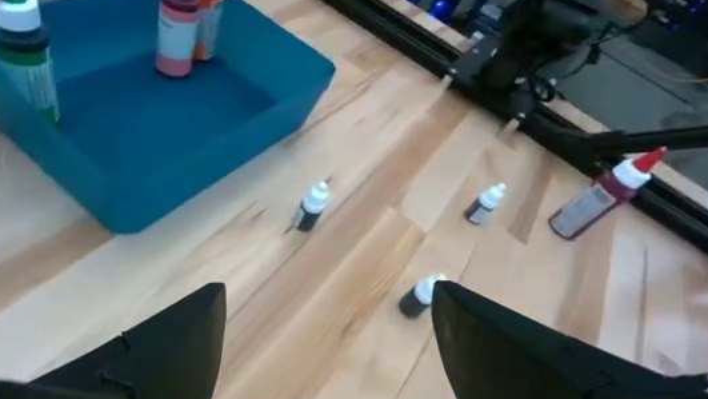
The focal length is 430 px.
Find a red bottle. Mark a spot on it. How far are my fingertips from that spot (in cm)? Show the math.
Where the fingertips would meet: pixel (333, 304), depth ~ 11.0 cm
Red bottle: pixel (612, 191), depth ~ 42.5 cm
Ahead = object depth - fingertip depth = 42.5 - 11.0 = 31.5 cm
Right of the fingertips ~ 30.7 cm
Down from the fingertips ~ -5.6 cm
Distance = sqrt(ahead**2 + right**2 + down**2) = sqrt(31.5**2 + 30.7**2 + (-5.6)**2) = 44.3 cm
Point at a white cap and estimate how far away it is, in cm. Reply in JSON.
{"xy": [16, 16], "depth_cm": 27.0}
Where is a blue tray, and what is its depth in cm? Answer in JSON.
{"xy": [152, 135], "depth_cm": 37.7}
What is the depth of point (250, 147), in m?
0.36
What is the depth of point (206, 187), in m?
0.35
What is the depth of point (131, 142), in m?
0.36
